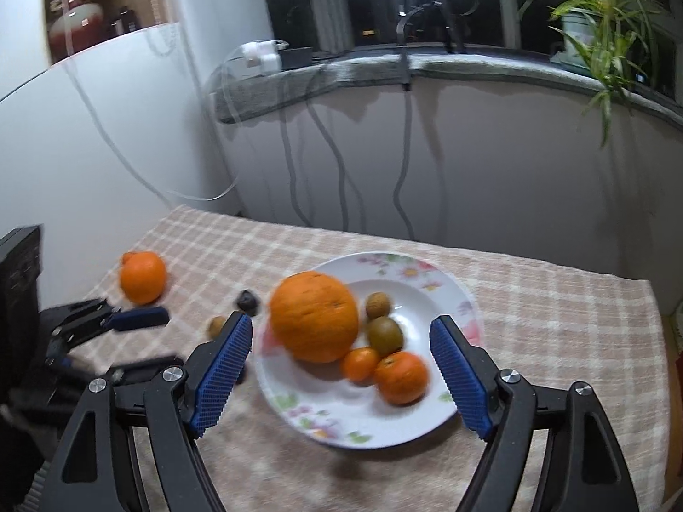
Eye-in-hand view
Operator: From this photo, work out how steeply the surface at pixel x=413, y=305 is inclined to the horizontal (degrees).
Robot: 32°.
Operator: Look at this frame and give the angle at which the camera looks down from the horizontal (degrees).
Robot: 41°.
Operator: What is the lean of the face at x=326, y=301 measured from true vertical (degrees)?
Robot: 49°.
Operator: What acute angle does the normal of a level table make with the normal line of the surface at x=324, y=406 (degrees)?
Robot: 40°.
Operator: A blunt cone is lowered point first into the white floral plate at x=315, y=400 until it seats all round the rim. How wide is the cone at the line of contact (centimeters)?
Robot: 16.7 cm.
